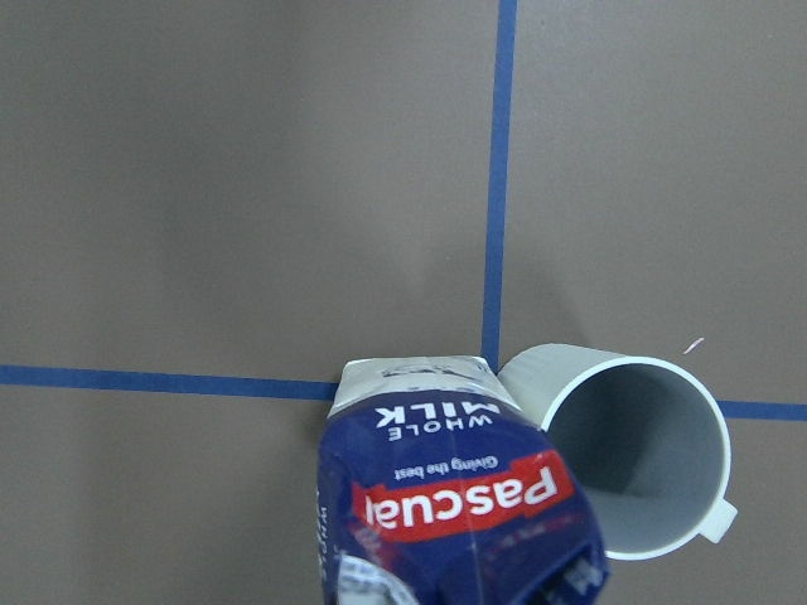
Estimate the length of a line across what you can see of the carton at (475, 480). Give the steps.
Actual size ≈ 7.6 cm
Edges: (318, 480), (574, 480)
Size in pixels = 574 - 318 = 256 px
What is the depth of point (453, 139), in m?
0.325
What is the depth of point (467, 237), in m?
0.328
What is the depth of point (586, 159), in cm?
33.3
